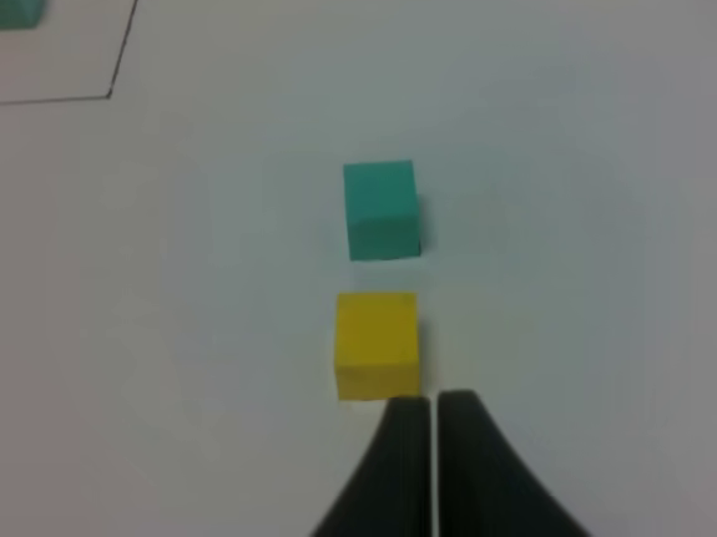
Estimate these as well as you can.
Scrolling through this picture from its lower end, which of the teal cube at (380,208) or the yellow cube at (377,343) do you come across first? the yellow cube
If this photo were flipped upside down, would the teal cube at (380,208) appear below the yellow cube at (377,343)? yes
